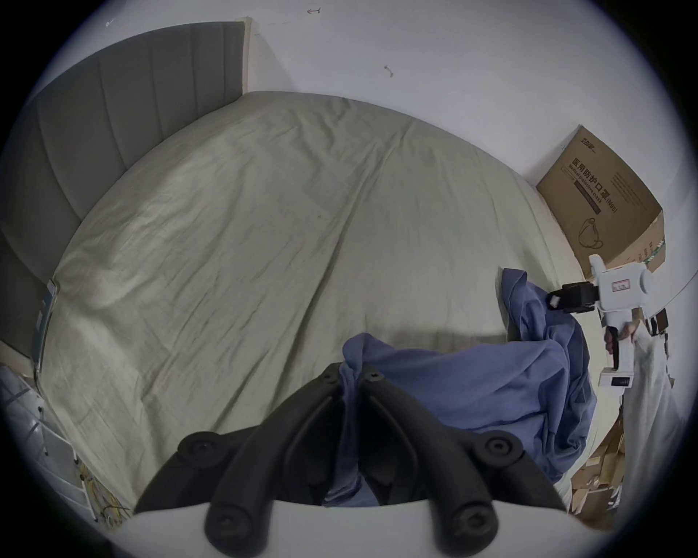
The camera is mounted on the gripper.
Estimate how far from the lens pixel (207, 309) is.
[a] 4 inches
[b] 7 inches
Answer: b
Compared with pixel (397, 441), is pixel (444, 266) farther from the camera?
[a] No
[b] Yes
Answer: b
From the camera, how far is pixel (280, 127)?
[a] 6 inches
[b] 9 inches
[c] 15 inches
[d] 4 inches
Answer: c
